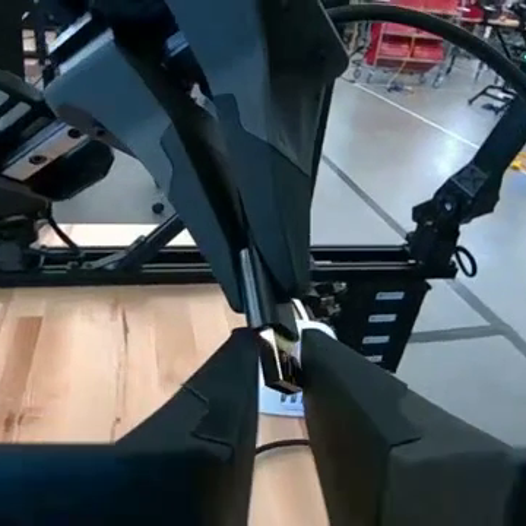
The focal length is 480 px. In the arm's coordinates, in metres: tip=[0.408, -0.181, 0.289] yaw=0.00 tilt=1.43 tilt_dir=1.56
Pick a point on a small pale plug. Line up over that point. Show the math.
Small pale plug: at (278, 355)
Going straight down, the gripper lands at: (279, 349)
Gap right in the picture ≈ -0.001 m
Gap up in the picture ≈ -0.005 m
Picture right, in the arm's axes = (cos(yaw), sin(yaw)) = (cos(0.00), sin(0.00)) = (1.000, 0.000)
Picture up, in the arm's axes = (-sin(yaw), cos(yaw)) = (0.000, 1.000)
Move = gap right × picture right + gap up × picture up = -0.001 × (1.000, 0.000) + (-0.005) × (0.000, 1.000) = (-0.001, -0.005) m
Goal = tip + move = (0.408, -0.181) + (-0.001, -0.005) = (0.407, -0.186) m
Length of the move = √((-0.001)² + (-0.005)²) = 0.005 m
Lined up before moving (within 0.02 m)? 0.005 < 0.02, so yes
